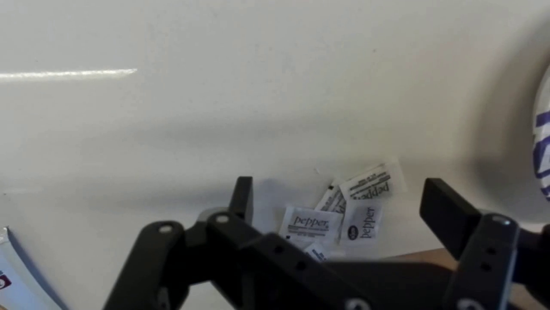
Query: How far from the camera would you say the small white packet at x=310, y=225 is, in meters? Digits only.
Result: 0.202
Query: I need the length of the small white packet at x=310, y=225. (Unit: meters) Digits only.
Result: 0.038
